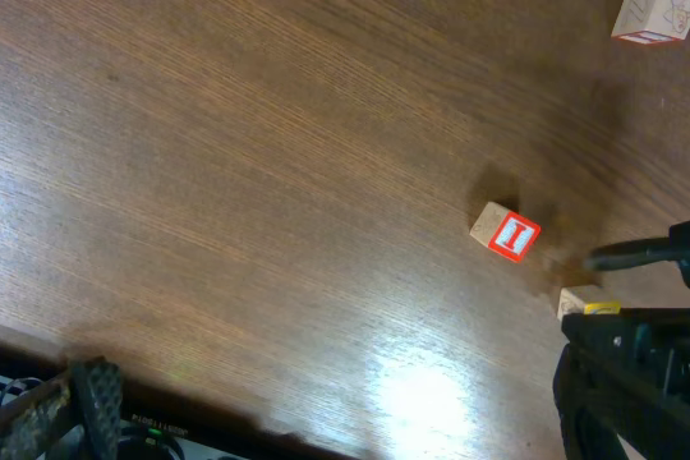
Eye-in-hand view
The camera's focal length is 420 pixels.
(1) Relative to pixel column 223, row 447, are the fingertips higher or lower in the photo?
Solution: higher
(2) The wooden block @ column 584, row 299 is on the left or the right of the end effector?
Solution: right
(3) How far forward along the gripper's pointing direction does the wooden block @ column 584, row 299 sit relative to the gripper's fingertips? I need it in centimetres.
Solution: 20.6
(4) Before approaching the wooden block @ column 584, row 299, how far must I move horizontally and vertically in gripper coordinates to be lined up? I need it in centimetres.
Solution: right by 21.1, down by 12.5
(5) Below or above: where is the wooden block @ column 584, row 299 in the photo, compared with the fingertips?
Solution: above
